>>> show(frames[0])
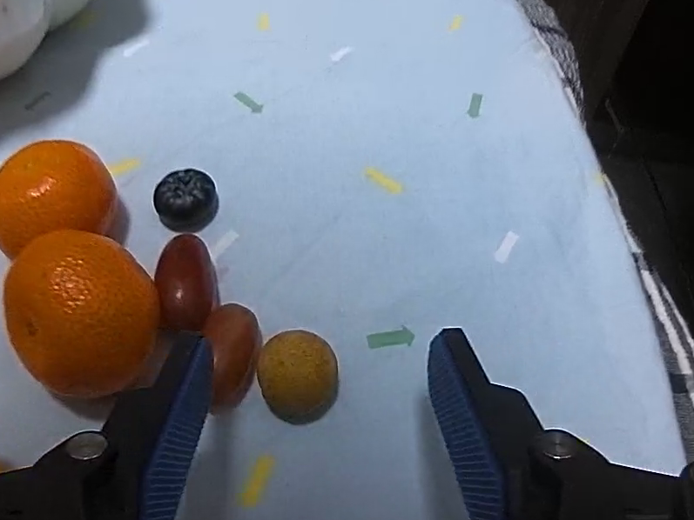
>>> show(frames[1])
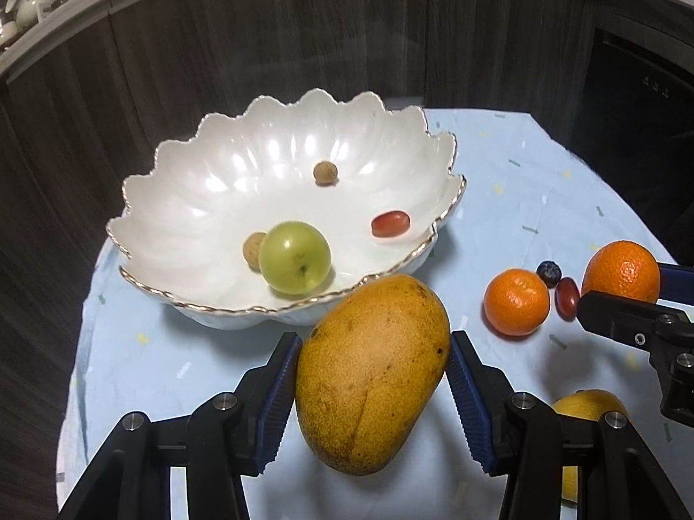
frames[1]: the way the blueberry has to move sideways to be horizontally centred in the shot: left.
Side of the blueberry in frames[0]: left.
